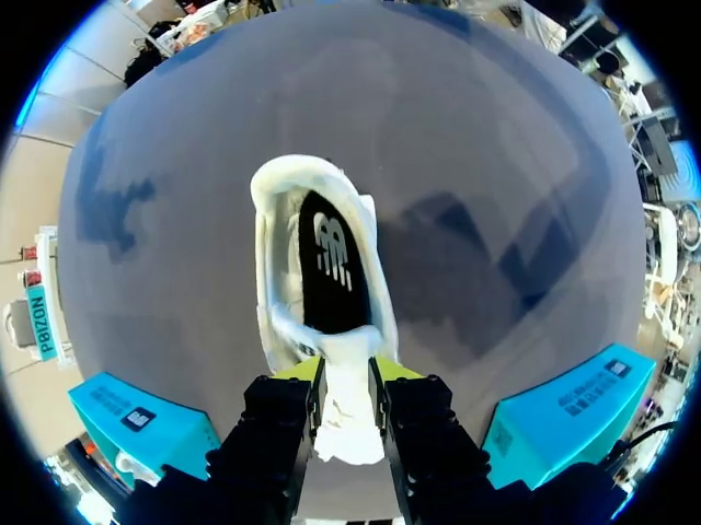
(1) How far from the camera would you say point (222, 88) is? Reply in plain English.
Solution: I'd estimate 20.5 centimetres.
(2) What is the depth separation between the shoe tongue seen at (347, 405) and the black insole seen at (328, 263), the farther of the two? Reply in plain English.
Solution: Roughly 4.9 centimetres.
(3) How far away does point (519, 415) sit from the point where this was shot? Reply in plain English.
Solution: Estimated at 18.5 centimetres.
